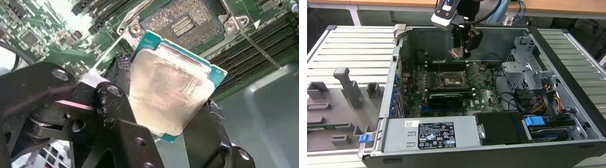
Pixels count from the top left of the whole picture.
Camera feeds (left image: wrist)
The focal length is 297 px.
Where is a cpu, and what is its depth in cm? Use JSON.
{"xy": [168, 88], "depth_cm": 14.5}
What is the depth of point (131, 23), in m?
0.26
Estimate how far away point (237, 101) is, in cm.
29.5
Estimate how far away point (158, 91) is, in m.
0.15
